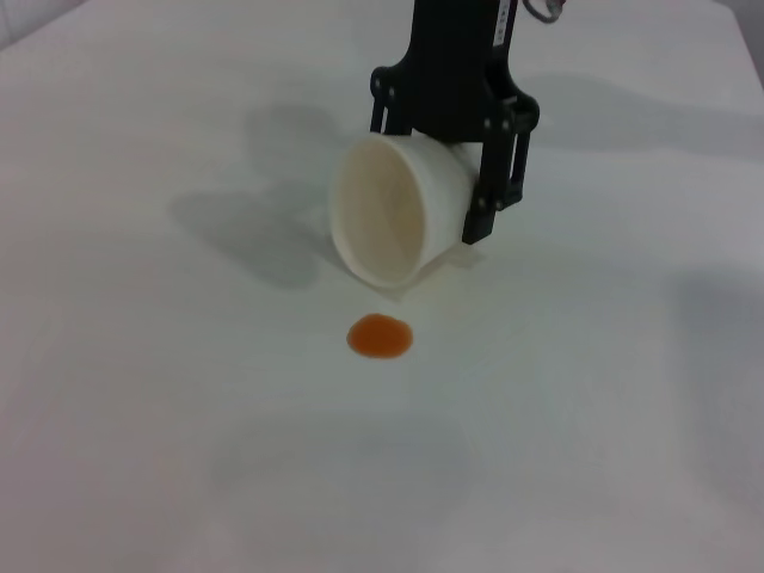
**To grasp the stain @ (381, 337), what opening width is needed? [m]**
The estimated width of the stain @ (381, 337) is 0.032 meters.

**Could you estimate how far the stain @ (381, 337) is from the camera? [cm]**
The camera is separated from the stain @ (381, 337) by 35.3 centimeters.

